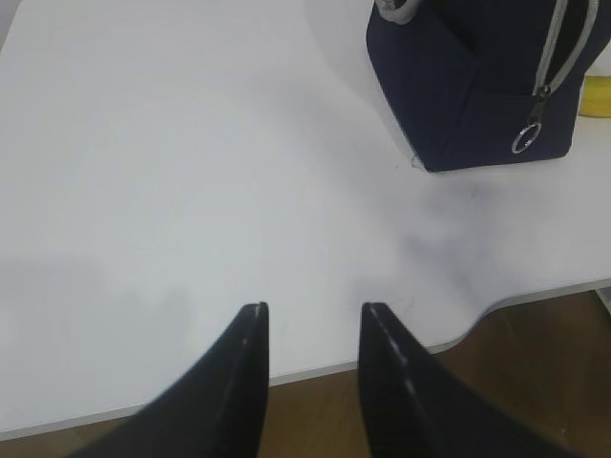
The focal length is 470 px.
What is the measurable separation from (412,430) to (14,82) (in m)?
0.633

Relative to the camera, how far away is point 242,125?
511 mm

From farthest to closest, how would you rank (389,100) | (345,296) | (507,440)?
(389,100), (345,296), (507,440)

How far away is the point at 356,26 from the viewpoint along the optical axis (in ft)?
2.073

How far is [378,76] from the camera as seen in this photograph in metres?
0.546

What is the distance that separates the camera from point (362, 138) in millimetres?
498

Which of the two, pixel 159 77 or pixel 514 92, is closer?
pixel 514 92

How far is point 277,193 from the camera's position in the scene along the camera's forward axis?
451 mm

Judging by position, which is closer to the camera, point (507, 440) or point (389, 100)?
point (507, 440)

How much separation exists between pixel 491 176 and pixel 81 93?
1.506ft

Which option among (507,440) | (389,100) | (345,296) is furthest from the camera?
(389,100)

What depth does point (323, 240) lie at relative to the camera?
0.417 metres

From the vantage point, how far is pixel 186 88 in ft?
1.807

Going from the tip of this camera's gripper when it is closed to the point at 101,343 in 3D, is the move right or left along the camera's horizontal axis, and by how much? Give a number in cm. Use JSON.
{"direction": "left", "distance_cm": 15.7}

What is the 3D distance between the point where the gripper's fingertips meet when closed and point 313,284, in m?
0.271

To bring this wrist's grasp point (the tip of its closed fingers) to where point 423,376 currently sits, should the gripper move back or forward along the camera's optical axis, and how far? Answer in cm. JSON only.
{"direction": "back", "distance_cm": 3.7}

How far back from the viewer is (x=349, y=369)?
351mm

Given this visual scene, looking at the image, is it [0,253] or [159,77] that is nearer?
[0,253]

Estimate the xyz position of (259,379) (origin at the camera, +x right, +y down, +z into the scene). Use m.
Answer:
(-0.010, 0.036, 0.102)

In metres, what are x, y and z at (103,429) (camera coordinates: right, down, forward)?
(-0.140, 0.150, 0.328)

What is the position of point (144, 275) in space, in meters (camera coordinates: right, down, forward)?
(-0.135, 0.052, 0.395)

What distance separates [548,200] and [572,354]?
34.68 inches

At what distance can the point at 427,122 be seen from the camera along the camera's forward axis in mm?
441

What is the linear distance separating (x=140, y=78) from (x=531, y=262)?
0.466m

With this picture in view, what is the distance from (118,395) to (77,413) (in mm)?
28

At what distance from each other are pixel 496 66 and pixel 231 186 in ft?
0.832

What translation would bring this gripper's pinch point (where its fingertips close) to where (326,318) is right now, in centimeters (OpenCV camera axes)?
(1.4, 4.8, 25.1)
